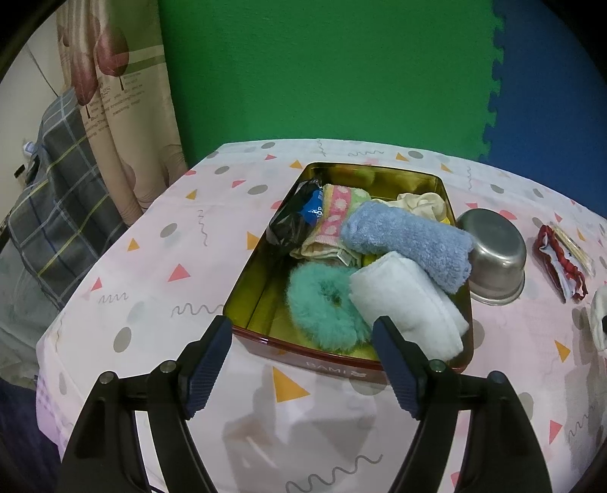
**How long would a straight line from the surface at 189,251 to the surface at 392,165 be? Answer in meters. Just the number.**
0.343

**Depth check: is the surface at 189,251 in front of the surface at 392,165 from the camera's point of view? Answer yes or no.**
yes

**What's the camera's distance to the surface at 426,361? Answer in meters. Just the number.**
0.073

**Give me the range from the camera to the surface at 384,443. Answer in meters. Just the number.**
0.120

